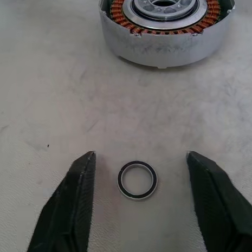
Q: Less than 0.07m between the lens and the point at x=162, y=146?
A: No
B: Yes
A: A: No
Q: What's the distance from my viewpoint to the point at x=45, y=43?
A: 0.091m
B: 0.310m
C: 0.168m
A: C: 0.168m
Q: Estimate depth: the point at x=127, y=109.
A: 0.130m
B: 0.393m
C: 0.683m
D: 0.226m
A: A: 0.130m
